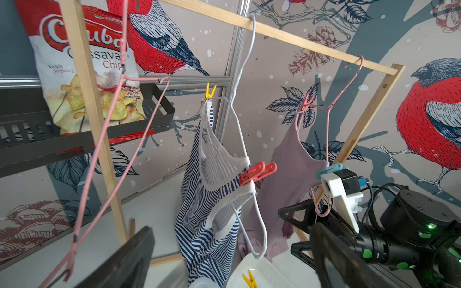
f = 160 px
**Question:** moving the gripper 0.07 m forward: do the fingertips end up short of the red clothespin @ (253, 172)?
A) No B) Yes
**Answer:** B

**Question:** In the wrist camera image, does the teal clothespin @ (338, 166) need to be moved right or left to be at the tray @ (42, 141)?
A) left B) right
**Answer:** A

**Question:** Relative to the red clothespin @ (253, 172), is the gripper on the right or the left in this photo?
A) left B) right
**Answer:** A

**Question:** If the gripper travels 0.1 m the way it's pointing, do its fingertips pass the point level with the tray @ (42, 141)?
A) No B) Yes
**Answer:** A

